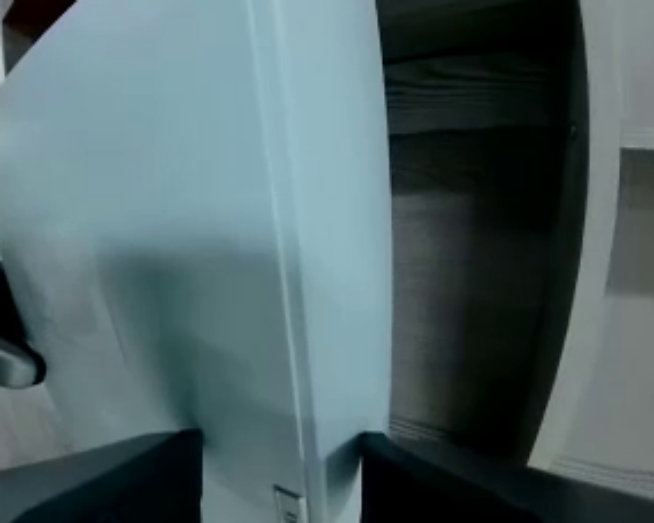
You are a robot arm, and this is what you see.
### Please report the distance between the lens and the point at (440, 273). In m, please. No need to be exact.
0.29 m.

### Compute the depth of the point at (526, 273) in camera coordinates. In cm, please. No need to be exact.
26 cm.

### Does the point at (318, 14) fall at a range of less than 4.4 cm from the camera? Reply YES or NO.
NO.

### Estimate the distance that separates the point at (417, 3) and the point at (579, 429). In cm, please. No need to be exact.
33 cm.

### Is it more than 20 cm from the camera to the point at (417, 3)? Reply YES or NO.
NO.

